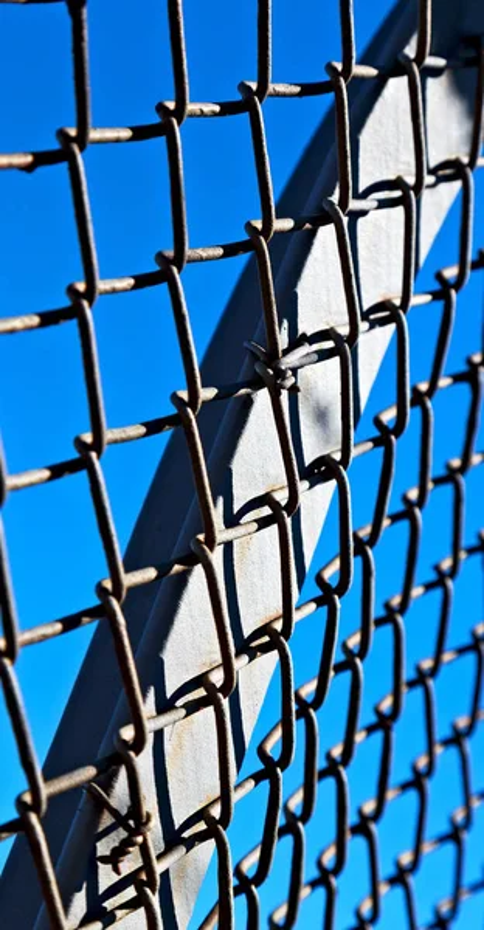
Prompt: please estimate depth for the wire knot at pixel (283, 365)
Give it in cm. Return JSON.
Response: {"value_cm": 73.8}

